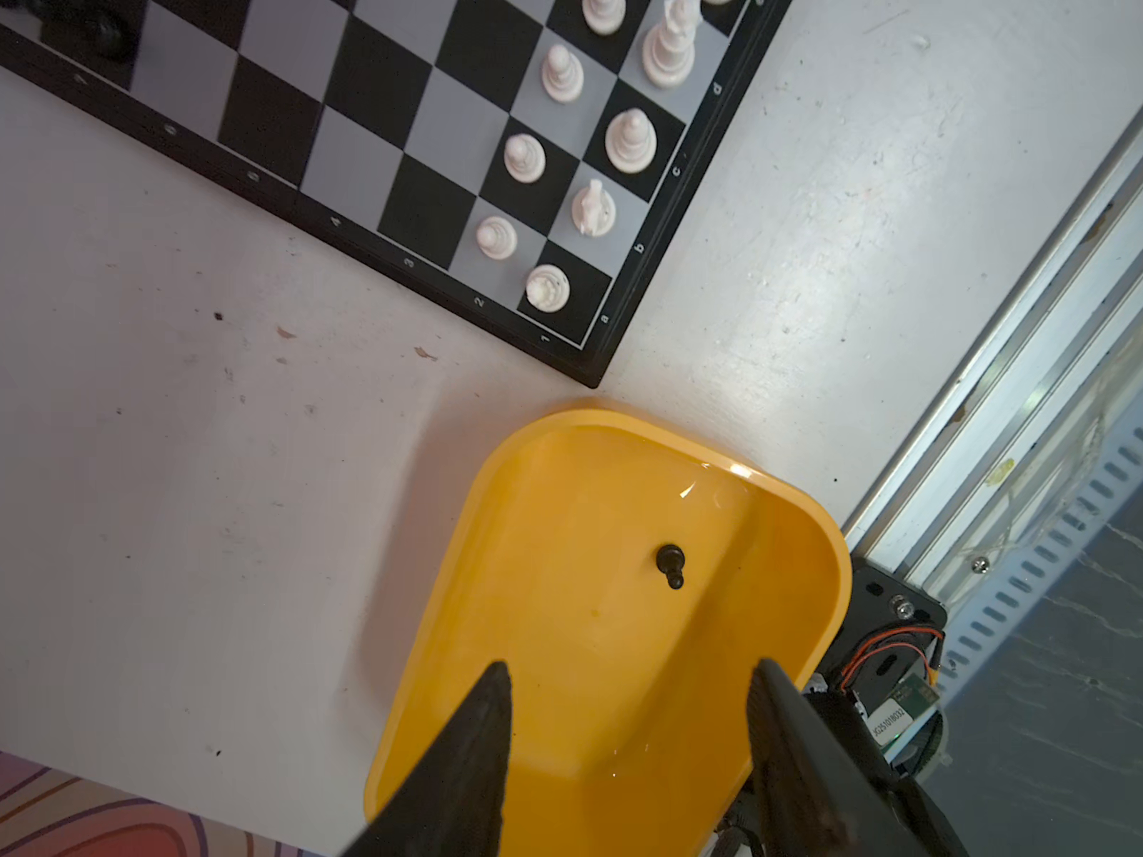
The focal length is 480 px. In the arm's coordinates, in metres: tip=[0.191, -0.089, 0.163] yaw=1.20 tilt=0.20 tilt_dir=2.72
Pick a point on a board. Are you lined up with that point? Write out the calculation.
Board: pixel (348, 111)
Going straight down, the gripper lands at: (616, 442)
Gap right in the image ≈ -0.104 m
Gap up in the image ≈ 0.133 m
Image right, in the arm's axes = (cos(yaw), sin(yaw)) = (cos(1.20), sin(1.20)) = (0.362, 0.932)
Image up, in the arm's axes = (-sin(yaw), cos(yaw)) = (-0.932, 0.362)
Move = gap right * image right + gap up * image up = -0.104 * (0.362, 0.932) + 0.133 * (-0.932, 0.362) = (-0.162, -0.049) m
New position = tip + move = (0.191, -0.089) + (-0.162, -0.049) = (0.029, -0.138) m
Length of the move = sqrt((-0.162)^2 + (-0.049)^2) = 0.169 m
Lined up (within 0.02 m)? 0.169 >= 0.02, so no
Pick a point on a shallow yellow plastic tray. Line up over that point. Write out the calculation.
Shallow yellow plastic tray: pixel (629, 655)
Going straight down, the gripper lands at: (616, 442)
Gap right in the image ≈ 0.007 m
Gap up in the image ≈ -0.127 m
Image right, in the arm's axes = (cos(yaw), sin(yaw)) = (cos(1.20), sin(1.20)) = (0.362, 0.932)
Image up, in the arm's axes = (-sin(yaw), cos(yaw)) = (-0.932, 0.362)
Move = gap right * image right + gap up * image up = 0.007 * (0.362, 0.932) + (-0.127) * (-0.932, 0.362) = (0.121, -0.039) m
New position = tip + move = (0.191, -0.089) + (0.121, -0.039) = (0.312, -0.128) m
Length of the move = sqrt(0.121^2 + (-0.039)^2) = 0.127 m
Lined up before moving (within 0.02 m)? 0.127 >= 0.02, so no
